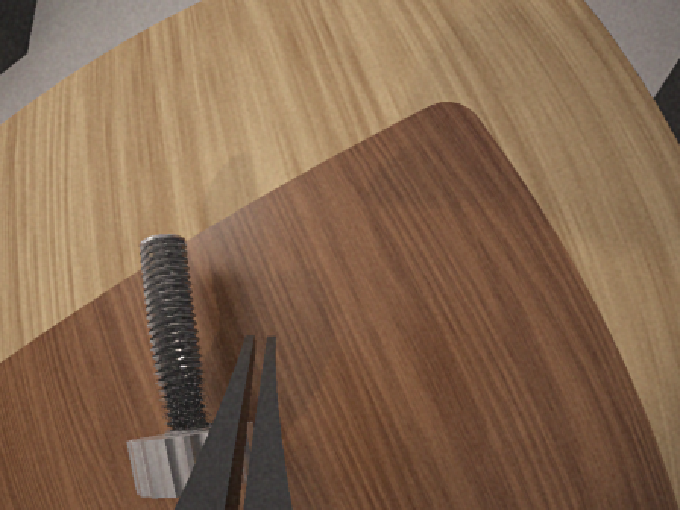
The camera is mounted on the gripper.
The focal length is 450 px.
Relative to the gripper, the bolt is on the left.
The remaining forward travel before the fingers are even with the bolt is 0.8 cm.
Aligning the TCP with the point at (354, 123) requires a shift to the right.
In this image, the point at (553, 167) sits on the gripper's right.
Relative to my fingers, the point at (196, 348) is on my left.
